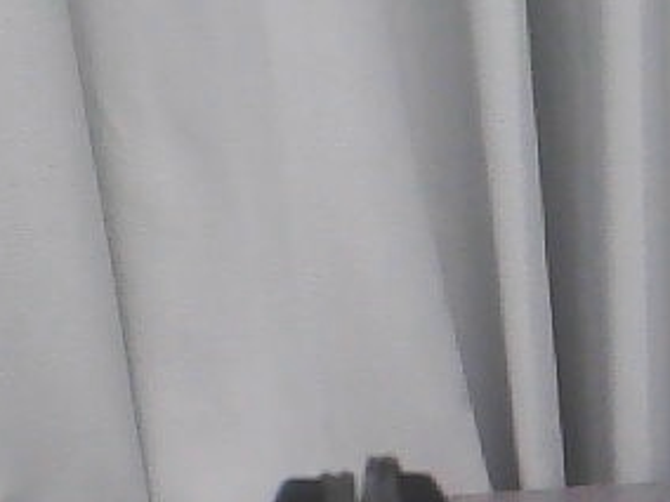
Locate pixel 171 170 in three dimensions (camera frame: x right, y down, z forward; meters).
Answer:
(-0.091, -0.044, 0.644)

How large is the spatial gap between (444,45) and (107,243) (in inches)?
8.57

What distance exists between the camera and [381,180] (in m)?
0.64

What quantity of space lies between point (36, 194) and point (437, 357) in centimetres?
23.6

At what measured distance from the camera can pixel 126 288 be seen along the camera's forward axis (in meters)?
0.65

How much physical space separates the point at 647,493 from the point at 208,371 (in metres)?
0.25

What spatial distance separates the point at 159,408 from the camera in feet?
2.13

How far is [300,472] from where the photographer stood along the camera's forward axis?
0.65 meters

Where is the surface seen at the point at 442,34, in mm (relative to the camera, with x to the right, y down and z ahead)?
(60, -121, 646)

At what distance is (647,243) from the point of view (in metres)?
0.65

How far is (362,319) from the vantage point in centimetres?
64.3

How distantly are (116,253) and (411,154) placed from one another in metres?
0.17

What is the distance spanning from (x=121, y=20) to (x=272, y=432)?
24.3 centimetres

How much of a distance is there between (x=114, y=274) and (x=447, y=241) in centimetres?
18.8

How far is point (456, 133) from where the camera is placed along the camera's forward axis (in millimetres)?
651

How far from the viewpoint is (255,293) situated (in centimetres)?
64.6

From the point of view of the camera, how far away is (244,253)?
0.64m

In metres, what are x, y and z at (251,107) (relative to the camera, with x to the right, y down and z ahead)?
(-0.046, -0.079, 0.637)
